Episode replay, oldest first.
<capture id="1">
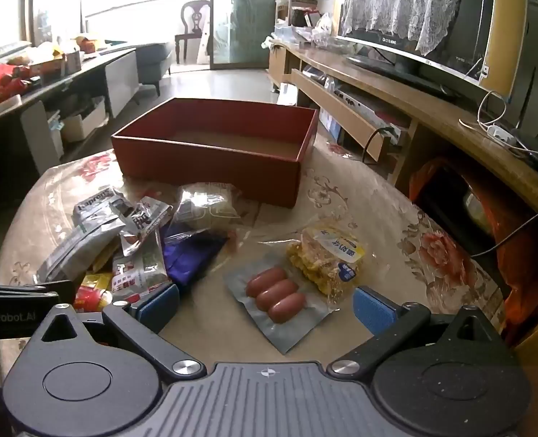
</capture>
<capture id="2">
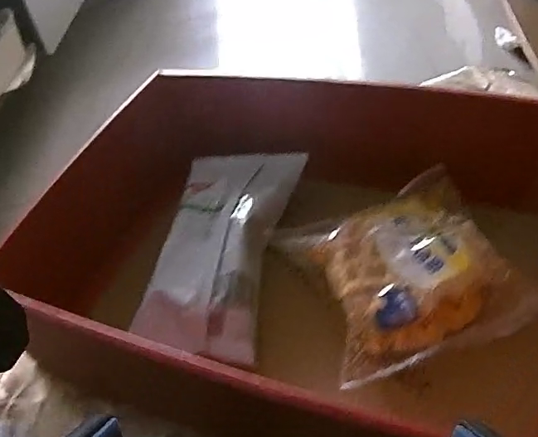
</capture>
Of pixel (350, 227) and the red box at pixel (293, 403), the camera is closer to the red box at pixel (293, 403).
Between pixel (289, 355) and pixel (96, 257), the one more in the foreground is pixel (289, 355).
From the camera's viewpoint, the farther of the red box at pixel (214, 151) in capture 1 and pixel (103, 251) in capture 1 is the red box at pixel (214, 151) in capture 1.
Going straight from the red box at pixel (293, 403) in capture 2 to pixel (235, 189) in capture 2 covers 17.0 centimeters.
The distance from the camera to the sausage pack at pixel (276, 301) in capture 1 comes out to 23.0 centimeters.
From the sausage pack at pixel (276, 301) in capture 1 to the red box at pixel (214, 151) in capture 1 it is 18.7 centimeters.
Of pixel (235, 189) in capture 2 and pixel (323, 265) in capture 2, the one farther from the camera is pixel (235, 189) in capture 2.
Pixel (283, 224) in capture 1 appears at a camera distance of 31.9 centimeters.
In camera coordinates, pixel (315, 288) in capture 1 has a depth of 24.5 centimeters.
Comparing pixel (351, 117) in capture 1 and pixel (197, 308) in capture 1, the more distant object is pixel (351, 117) in capture 1.
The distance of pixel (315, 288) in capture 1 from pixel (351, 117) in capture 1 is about 45.2 centimeters.
